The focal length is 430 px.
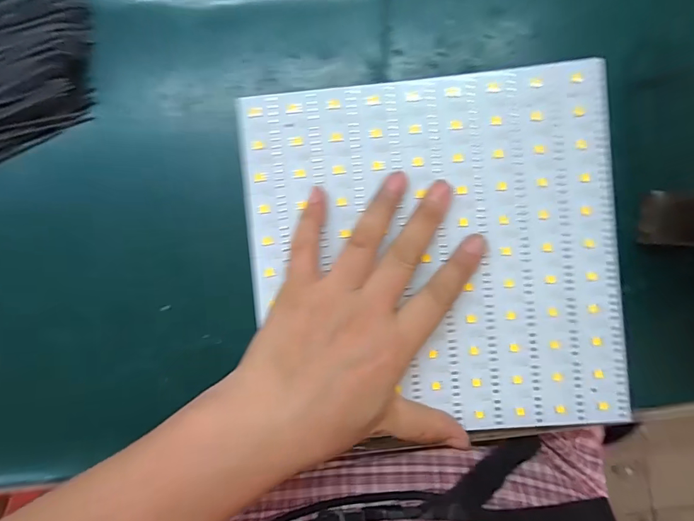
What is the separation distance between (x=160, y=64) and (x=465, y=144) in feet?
0.62

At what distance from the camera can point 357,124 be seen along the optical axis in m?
0.26

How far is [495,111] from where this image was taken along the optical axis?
0.26 meters

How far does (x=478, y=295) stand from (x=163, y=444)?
0.19 meters

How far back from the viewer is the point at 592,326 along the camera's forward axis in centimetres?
25.9

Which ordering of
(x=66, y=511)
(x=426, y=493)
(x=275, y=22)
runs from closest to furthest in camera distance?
(x=66, y=511), (x=275, y=22), (x=426, y=493)

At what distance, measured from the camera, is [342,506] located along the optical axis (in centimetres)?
31.0

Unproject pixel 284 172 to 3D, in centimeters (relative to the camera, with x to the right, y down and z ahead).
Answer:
(-3.8, -5.4, 26.1)

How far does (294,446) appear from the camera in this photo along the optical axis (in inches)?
8.24

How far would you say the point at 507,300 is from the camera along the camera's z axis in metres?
0.26

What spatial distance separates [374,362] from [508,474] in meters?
0.18

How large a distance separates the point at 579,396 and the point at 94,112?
341mm

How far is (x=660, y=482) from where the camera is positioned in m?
1.16

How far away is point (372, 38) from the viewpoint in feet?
0.83

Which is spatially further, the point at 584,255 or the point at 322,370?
the point at 584,255

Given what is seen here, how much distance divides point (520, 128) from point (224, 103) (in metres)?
0.18

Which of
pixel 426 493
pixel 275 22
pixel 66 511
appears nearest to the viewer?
pixel 66 511

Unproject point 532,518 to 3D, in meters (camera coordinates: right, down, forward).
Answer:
(0.135, 0.188, 0.317)

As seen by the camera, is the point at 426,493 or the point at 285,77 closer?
the point at 285,77

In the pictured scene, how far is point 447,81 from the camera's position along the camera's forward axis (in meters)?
0.26

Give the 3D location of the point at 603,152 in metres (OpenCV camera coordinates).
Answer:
(0.149, -0.063, 0.254)

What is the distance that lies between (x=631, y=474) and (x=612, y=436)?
100 millimetres

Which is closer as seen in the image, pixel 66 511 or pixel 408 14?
pixel 66 511
